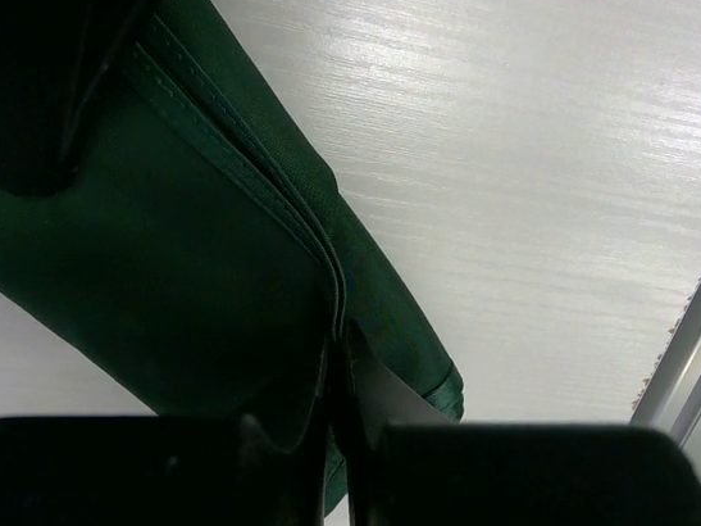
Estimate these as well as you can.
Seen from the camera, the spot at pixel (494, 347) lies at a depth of 16.8 cm.
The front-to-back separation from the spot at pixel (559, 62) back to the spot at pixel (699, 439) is 6.4 cm.
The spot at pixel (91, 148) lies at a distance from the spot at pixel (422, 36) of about 8.6 cm.
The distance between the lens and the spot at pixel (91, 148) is 12.0 cm.
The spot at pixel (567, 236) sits 15.7 cm from the camera.
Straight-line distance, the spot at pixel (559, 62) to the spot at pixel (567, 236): 5.1 cm.
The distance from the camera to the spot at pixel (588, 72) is 13.8 cm.
